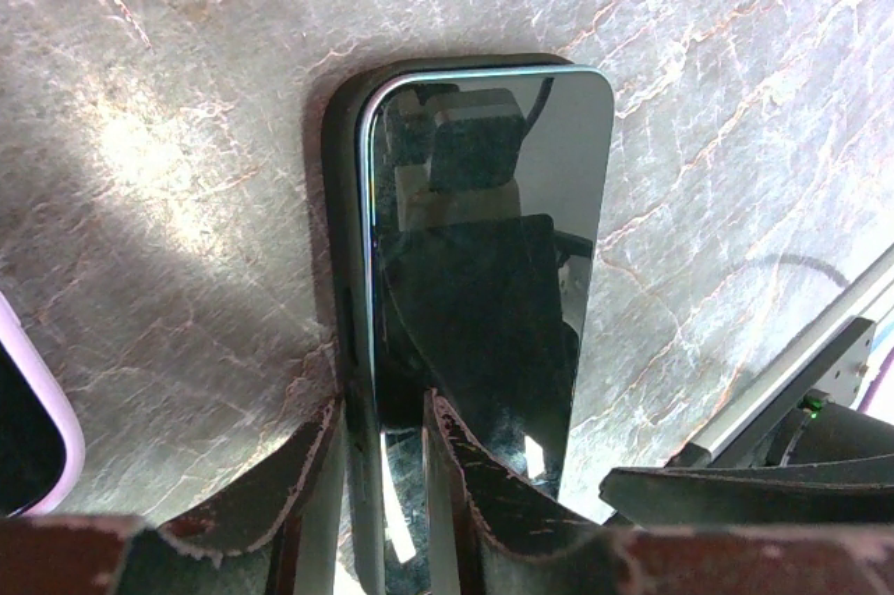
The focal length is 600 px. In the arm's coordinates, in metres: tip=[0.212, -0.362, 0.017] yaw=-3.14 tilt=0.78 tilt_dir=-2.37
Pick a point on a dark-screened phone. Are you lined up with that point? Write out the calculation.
Dark-screened phone: pixel (487, 238)
Spot straight below the gripper: (383, 411)
Gap right in the image ~ 0.029 m
Gap up in the image ~ 0.040 m
Image right, in the arm's axes = (cos(yaw), sin(yaw)) = (cos(-3.14), sin(-3.14)) = (-1.000, -0.002)
Image up, in the arm's axes = (-sin(yaw), cos(yaw)) = (0.002, -1.000)
Move = gap right * image right + gap up * image up = 0.029 * (-1.000, -0.002) + 0.040 * (0.002, -1.000) = (-0.029, -0.040) m
Target = tip + move = (0.212, -0.362) + (-0.029, -0.040) = (0.183, -0.402) m
Distance to move = sqrt((-0.029)**2 + (-0.040)**2) = 0.049 m
Lined up (within 0.02 m)? 0.049 >= 0.02, so no
